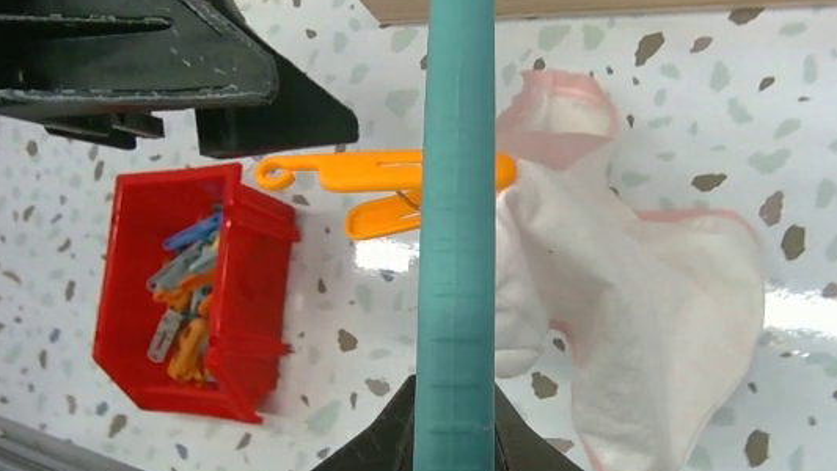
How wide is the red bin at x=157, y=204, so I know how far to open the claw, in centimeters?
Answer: 13.1
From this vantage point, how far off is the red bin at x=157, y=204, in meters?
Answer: 0.479
